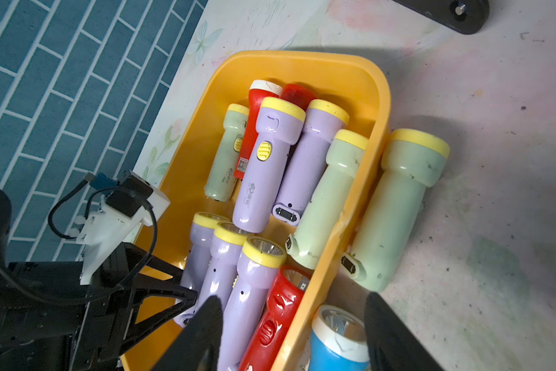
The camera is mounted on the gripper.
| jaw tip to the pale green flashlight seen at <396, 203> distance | 126 mm |
